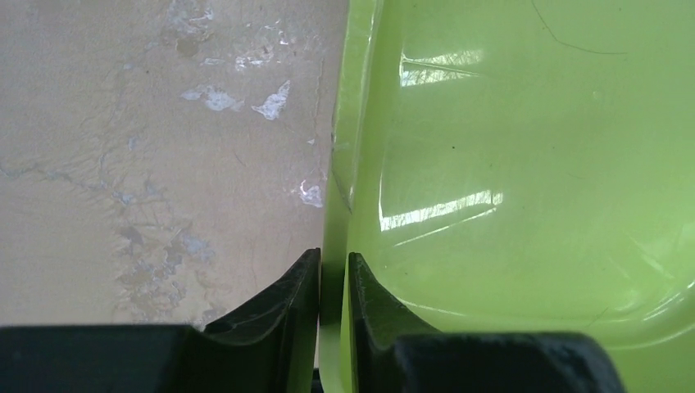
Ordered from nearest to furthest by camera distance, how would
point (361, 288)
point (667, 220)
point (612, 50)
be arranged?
point (361, 288) < point (612, 50) < point (667, 220)

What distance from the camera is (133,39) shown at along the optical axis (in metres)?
0.221

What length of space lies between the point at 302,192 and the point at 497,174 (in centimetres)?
13.3

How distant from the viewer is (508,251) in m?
0.227

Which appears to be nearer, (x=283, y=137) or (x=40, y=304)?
(x=283, y=137)

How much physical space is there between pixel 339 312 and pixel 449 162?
0.115 meters

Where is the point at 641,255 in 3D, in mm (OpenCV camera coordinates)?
(191, 38, 231)

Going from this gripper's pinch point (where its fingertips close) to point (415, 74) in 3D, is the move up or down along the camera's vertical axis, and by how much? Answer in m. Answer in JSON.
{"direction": "up", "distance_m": 0.092}

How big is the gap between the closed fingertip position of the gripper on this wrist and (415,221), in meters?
0.084

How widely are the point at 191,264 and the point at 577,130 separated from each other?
11.68 inches

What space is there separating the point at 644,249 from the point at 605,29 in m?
0.144

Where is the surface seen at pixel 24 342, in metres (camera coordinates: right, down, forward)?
(-0.030, 0.013, 0.032)

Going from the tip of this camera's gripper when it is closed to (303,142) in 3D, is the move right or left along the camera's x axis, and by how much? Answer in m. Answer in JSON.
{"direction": "left", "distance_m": 0.026}

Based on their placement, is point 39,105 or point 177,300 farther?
point 177,300

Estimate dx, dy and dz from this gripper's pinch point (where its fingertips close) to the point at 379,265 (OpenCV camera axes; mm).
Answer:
(25, 19, 76)

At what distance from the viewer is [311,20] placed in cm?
20.9

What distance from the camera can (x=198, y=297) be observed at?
311 millimetres

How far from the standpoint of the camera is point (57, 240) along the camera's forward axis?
294 mm

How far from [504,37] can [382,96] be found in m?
0.071

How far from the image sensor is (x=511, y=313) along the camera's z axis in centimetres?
24.0

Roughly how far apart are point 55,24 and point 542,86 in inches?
11.71

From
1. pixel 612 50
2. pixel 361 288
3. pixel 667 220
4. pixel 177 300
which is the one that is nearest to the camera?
pixel 361 288

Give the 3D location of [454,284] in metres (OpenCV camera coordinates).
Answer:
(0.068, 0.057, 0.233)

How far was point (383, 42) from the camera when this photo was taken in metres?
0.186

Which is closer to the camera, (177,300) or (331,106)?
(331,106)

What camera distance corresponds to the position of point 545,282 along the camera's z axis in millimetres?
235

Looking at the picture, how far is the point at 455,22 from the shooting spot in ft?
0.601
